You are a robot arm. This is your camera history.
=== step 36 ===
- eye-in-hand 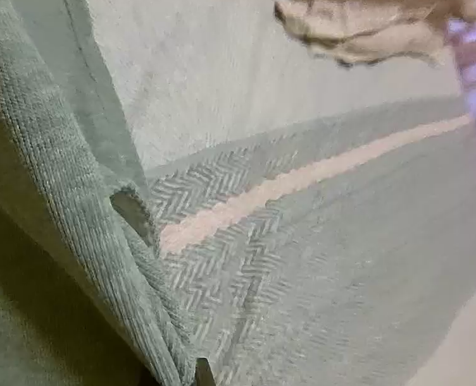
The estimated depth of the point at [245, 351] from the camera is 47.7 cm.
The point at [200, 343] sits 43.8 cm from the camera.
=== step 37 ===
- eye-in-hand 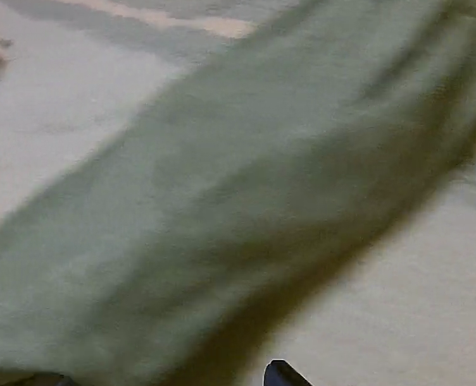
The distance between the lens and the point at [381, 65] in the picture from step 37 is 24.4 cm.
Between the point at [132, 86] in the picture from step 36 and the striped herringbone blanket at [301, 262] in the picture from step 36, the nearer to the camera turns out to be the point at [132, 86] in the picture from step 36.
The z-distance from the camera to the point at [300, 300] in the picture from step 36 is 56.0 cm.
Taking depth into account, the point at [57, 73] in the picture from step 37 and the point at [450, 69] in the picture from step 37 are 41.0 cm apart.
